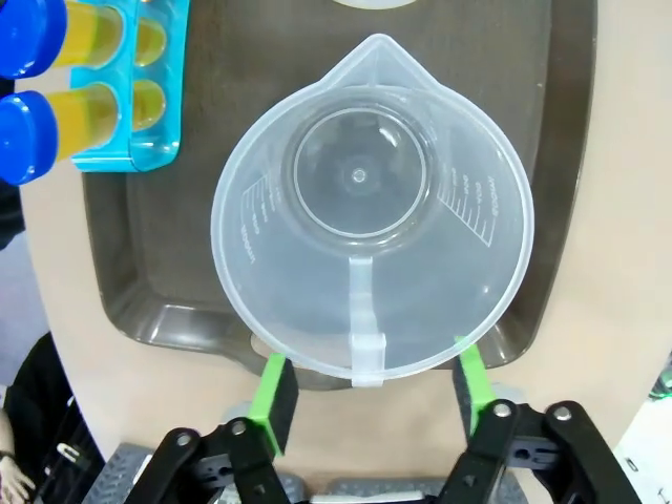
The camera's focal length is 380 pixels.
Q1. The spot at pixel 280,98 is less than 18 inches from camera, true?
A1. yes

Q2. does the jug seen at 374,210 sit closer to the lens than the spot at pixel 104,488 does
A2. yes

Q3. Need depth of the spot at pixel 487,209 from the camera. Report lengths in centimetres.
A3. 12.7

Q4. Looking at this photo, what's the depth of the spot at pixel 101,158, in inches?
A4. 6.1

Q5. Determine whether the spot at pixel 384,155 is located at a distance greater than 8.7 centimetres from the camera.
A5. yes

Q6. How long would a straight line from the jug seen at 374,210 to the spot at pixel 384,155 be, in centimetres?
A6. 3.2

